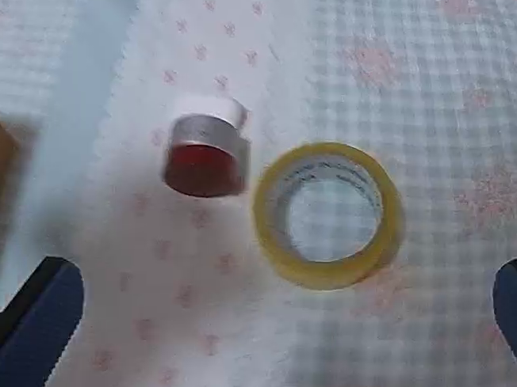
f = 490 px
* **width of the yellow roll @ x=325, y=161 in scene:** 3.6in
